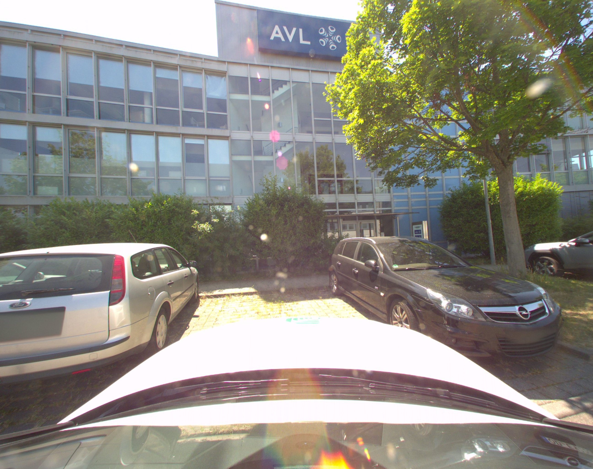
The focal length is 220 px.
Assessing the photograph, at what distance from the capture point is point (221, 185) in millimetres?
12043

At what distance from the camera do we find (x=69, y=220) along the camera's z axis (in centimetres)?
724

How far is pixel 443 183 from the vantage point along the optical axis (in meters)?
14.3

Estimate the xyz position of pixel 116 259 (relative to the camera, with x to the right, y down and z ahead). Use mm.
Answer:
(-2050, 293, 2474)

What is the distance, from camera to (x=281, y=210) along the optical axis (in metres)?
8.64

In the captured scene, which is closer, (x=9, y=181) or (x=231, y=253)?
(x=231, y=253)

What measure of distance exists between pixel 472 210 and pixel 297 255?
8.69 m

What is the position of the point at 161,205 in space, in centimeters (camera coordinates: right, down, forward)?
(-485, -96, 776)

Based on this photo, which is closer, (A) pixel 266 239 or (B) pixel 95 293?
(B) pixel 95 293

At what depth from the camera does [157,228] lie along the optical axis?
735 centimetres

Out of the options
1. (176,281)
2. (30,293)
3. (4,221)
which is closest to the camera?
(30,293)

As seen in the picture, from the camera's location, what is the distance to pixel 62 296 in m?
2.11

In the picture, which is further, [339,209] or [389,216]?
[389,216]

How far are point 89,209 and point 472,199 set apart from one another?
15.7m

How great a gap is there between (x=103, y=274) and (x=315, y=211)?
7.60 meters

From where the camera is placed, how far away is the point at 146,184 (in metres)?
11.1

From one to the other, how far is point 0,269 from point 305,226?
7.20 m

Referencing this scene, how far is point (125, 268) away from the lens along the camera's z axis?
2.52 meters

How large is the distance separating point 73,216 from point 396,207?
15.1 m

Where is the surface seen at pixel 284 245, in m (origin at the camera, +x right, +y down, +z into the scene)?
(-0.63, 0.46, 8.45)

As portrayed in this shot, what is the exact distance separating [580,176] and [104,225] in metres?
26.2

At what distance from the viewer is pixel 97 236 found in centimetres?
759

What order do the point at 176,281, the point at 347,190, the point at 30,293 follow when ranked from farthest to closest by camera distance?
1. the point at 347,190
2. the point at 176,281
3. the point at 30,293
